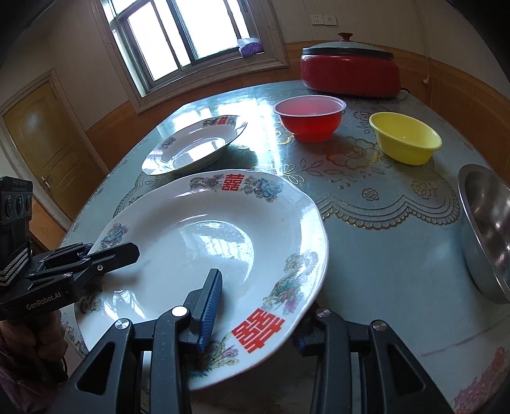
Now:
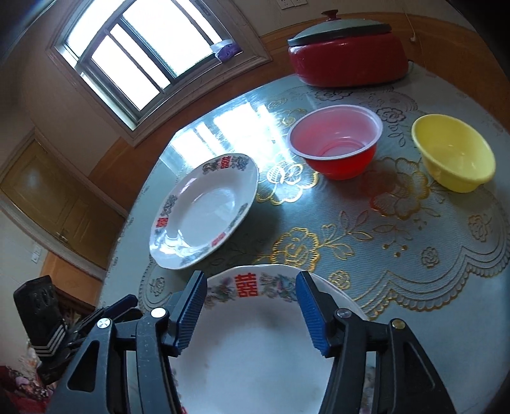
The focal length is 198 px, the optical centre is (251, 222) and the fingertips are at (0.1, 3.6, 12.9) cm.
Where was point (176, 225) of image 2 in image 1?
[169, 157]
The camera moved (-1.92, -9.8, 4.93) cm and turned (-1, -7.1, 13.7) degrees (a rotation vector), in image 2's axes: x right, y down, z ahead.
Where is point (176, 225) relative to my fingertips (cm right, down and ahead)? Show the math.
Match in image 1: (169, 157)
Lens distortion: too large to triangulate
Depth by eye ~ 31.6 cm
Right of the camera ~ -12.6 cm
Down from the camera ~ 0.4 cm
Offset = (right, down, depth) - fingertips = (-12.6, 0.4, 31.6) - (0.1, 3.6, 12.9) = (-12.7, -3.2, 18.7) cm
Would closing now pinch that exact spot? no
